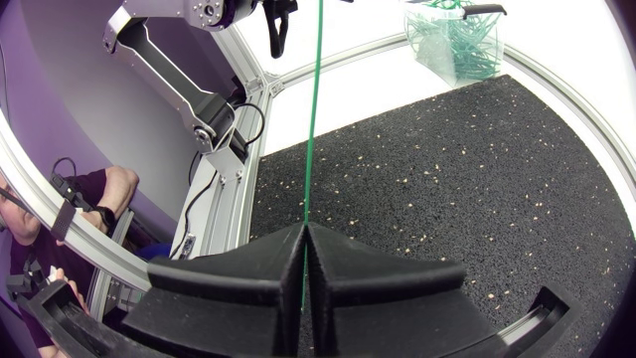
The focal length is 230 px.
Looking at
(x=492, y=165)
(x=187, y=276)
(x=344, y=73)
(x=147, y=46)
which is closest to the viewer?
(x=187, y=276)

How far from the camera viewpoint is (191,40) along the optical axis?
2.028 metres

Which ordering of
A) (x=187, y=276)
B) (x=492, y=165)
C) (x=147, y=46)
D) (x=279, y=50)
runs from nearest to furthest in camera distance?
(x=187, y=276) → (x=279, y=50) → (x=492, y=165) → (x=147, y=46)

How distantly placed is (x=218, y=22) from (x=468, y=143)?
0.365 meters

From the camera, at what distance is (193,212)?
1.499 feet

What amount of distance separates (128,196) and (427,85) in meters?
0.892

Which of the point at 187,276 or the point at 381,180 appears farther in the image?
the point at 381,180

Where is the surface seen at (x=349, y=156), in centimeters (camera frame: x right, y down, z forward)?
(6.5, -1.8, 35.8)

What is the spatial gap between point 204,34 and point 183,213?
246.3 cm

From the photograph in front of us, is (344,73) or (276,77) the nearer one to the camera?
(344,73)

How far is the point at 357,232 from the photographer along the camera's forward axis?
0.868ft

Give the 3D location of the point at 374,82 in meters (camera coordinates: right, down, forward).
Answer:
(0.162, -0.212, 0.514)

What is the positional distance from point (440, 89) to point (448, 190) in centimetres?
26.8

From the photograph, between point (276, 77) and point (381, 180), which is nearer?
point (381, 180)

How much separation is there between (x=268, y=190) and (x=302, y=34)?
1.719 feet

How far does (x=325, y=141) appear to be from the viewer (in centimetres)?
41.0

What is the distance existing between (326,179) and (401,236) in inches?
5.84

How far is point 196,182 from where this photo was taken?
54.0 centimetres

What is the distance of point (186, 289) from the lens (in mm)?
37

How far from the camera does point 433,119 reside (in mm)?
333

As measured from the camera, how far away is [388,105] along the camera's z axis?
0.425 metres

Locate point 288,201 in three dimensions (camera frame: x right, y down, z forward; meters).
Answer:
(-0.031, 0.052, 0.346)

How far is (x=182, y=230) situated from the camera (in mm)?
431
